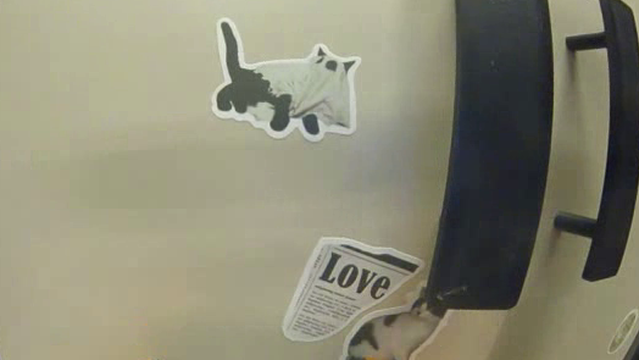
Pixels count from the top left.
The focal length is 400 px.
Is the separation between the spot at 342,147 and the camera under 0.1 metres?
Nope.
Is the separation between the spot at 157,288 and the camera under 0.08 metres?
Nope.
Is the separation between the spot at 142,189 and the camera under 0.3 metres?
Yep.
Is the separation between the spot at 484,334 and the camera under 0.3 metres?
Yep.
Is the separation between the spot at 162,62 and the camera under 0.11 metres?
Nope.
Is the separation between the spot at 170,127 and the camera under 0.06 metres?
Nope.
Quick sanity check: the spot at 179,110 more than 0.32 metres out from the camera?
Nope.
